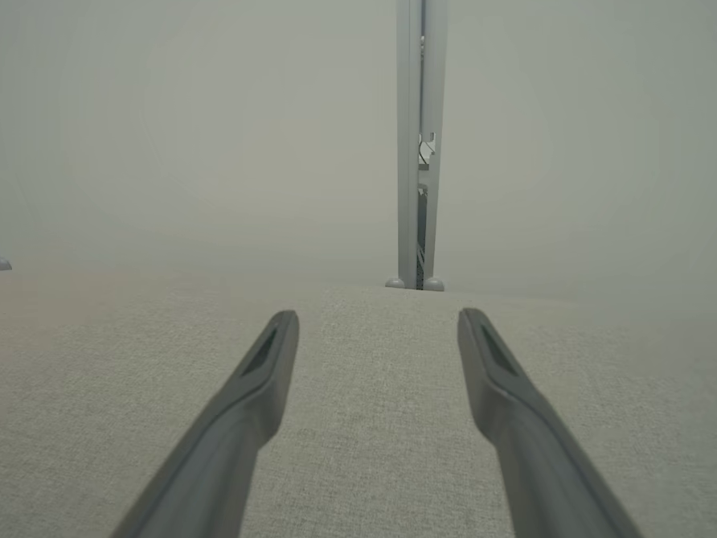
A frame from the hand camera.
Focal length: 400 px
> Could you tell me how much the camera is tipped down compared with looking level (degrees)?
23°
